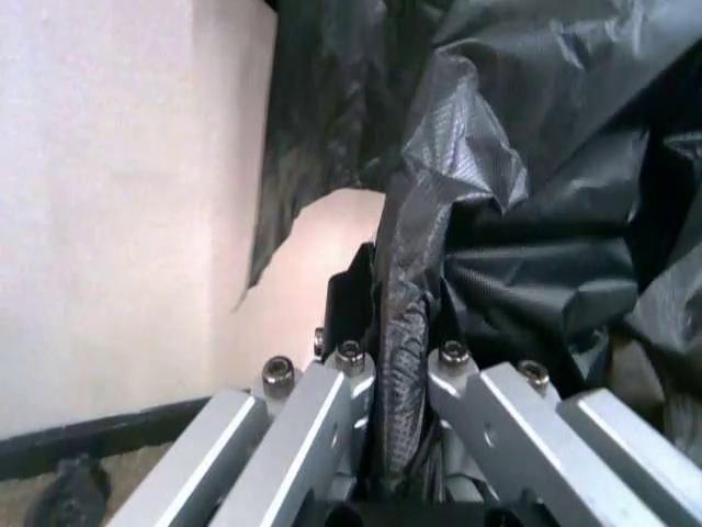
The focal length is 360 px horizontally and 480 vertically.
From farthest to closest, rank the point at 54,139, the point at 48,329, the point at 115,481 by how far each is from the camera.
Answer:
the point at 115,481 > the point at 48,329 > the point at 54,139

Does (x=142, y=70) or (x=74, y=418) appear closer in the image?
(x=142, y=70)

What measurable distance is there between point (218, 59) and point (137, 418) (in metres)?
0.315

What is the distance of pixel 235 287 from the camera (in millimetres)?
368

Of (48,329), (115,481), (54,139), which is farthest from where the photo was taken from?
(115,481)

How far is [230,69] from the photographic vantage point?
10.45 inches

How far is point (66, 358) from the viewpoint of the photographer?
0.329 m

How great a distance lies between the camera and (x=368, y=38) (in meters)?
0.249

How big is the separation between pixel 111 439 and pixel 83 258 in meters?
0.190

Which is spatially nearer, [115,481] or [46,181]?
[46,181]

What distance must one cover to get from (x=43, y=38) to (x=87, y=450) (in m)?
0.325

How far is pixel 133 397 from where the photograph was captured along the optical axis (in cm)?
38.7

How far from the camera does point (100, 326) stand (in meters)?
0.327

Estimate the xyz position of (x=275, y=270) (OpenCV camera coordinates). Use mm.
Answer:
(-75, 3, 380)

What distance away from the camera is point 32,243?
10.53 inches

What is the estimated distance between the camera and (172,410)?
41.7 centimetres

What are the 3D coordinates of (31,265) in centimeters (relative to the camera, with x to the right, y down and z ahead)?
(-24.5, -0.1, 27.5)

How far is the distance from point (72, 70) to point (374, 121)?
0.203 meters

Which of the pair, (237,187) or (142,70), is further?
(237,187)

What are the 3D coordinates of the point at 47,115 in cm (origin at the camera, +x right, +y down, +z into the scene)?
(-19.7, -7.5, 23.3)

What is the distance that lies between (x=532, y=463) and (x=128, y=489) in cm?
46.1

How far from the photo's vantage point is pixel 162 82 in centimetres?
25.1

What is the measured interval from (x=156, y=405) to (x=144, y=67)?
0.946 feet
